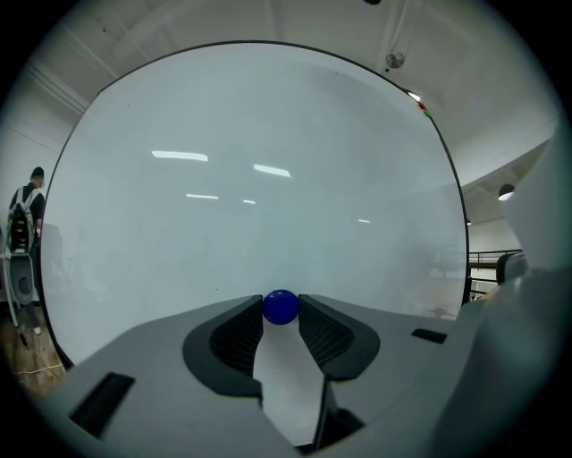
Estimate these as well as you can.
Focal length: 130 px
<question>I'd like the distance from the camera to the surface at (269,115). I need it in inches.</question>
<answer>4.8</answer>
<question>Quick one: depth of the large whiteboard at (269,162) (inches)?</question>
<answer>4.5</answer>
<question>What's the depth to the small blue round magnet at (279,307) (inches)?</question>
<answer>4.0</answer>
<question>What's the z-distance of the surface at (208,203) from the camera (inches)?</question>
<answer>4.0</answer>
<question>How far away does the surface at (275,286) sit from the point where this was shot (inches)?</question>
<answer>4.0</answer>
<question>Could you check if the surface at (294,280) is closer to the camera than 3 inches? Write 1 for yes and 0 for no.</question>
<answer>0</answer>
<question>Distance, the surface at (294,280) to the large whiteboard at (269,162) (inches)?</question>
<answer>4.1</answer>
<question>Depth to the surface at (226,268), please. I need it in inches.</question>
<answer>3.9</answer>
